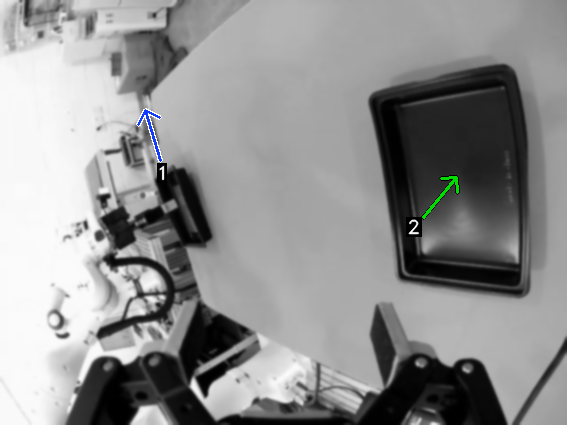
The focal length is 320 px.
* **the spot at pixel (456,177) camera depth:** 0.26m.
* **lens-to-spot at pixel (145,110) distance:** 3.01m.
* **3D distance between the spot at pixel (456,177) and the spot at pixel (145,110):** 3.39m.
